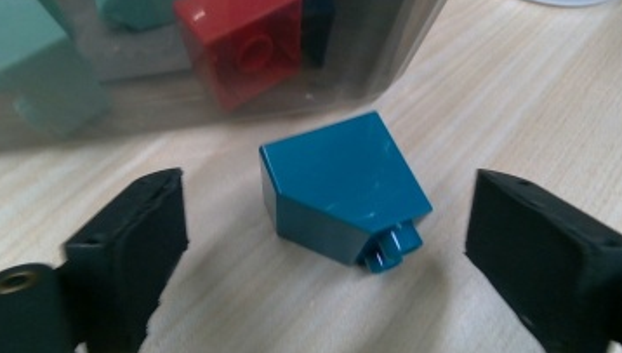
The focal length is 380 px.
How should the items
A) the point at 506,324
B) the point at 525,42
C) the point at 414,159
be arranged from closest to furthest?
the point at 506,324 → the point at 414,159 → the point at 525,42

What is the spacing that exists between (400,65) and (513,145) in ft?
0.167

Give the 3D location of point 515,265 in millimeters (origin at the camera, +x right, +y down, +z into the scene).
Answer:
(41, 18, 78)

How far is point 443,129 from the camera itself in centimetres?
13.4

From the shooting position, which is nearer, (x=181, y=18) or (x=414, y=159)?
(x=181, y=18)

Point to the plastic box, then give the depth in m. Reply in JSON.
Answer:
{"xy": [141, 101], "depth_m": 0.108}

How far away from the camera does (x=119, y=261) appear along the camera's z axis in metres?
0.061

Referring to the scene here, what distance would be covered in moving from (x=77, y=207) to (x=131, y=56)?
2.05 inches

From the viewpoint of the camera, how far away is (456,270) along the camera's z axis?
112 millimetres

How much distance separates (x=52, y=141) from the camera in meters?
0.117

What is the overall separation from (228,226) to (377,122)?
0.053 metres

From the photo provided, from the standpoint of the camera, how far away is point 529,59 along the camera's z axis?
0.497ft

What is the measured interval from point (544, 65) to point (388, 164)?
0.103 meters

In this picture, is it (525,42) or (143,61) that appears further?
(525,42)

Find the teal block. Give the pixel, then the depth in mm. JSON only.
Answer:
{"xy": [343, 186], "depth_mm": 88}

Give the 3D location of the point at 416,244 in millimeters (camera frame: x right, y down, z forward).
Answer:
(24, 15, 87)

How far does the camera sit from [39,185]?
0.114 meters

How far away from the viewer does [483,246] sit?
8.8 cm

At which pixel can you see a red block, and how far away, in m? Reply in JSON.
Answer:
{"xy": [242, 37], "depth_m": 0.093}

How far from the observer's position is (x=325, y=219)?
88 mm

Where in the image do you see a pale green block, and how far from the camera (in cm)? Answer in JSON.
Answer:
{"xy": [25, 59], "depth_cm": 8.5}
